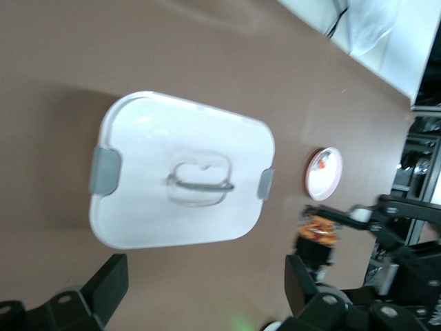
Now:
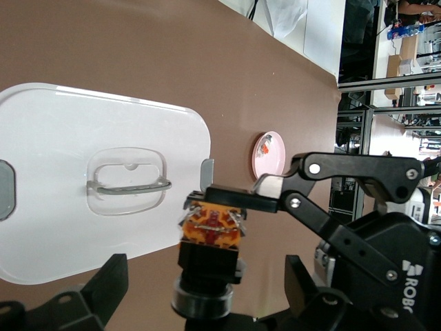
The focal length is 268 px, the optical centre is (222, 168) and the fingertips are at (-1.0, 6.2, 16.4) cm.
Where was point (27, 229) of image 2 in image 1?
[122, 205]
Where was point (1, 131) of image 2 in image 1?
[118, 128]
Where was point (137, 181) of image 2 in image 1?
[206, 180]
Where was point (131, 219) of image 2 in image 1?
[195, 212]
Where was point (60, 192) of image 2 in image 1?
[148, 180]
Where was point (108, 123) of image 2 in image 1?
[192, 128]
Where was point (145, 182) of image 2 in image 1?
[212, 182]
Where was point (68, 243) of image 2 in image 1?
[147, 221]
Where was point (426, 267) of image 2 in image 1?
out of view
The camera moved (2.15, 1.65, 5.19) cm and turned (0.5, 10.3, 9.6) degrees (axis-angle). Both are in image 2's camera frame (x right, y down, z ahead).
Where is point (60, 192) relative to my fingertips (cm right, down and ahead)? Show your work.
Match in image 1: (148, 180)
Lens distortion: small
Corrected for the turn = (148, 180) rotated by (-0.5, -10.3, -9.6) degrees = (97, 200)
Shift in x = 97 - 60 = 37 px
Pixels from centre = 97 - 222 = -125 px
Depth = (focal length * move right - pixels from centre * move ahead) / shift = (268 * 2.15 - (-125) * 5.19) / 37 = (576.2 - (-648.75)) / 37 = 1224.95 / 37 = 33.1 cm
Right of the camera ~ -20.2 cm
Down from the camera ~ 3.0 cm
From the fingertips = (right, down, depth) - fingertips = (-20.2, 3.0, 33.1) - (-1.0, 6.2, 16.4) = (-19.2, -3.2, 16.7) cm
If I closed now, would that point be between the fingertips? no
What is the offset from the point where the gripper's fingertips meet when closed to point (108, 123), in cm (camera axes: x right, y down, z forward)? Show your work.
Match in image 1: (192, 128)
Lens distortion: small
Corrected for the turn = (192, 128) rotated by (-0.5, -10.3, -9.6) degrees = (136, 139)
Shift in x = 136 - 108 = 28 px
Pixels from centre = 136 - 222 = -86 px
Depth = (focal length * move right - pixels from centre * move ahead) / shift = (268 * 2.15 - (-86) * 5.19) / 28 = (576.2 - (-446.34)) / 28 = 1022.54 / 28 = 36.5 cm
Right of the camera = (x - centre x) * depth / focal length = (108 - 222) * 36.5 / 268 = -15.5 cm
Down from the camera = (y - centre y) * depth / focal length = (123 - 168) * 36.5 / 268 = -6.1 cm
From the fingertips = (right, down, depth) - fingertips = (-15.5, -6.1, 36.5) - (-1.0, 6.2, 16.4) = (-14.5, -12.3, 20.1) cm
If I closed now, would that point be between the fingertips? no
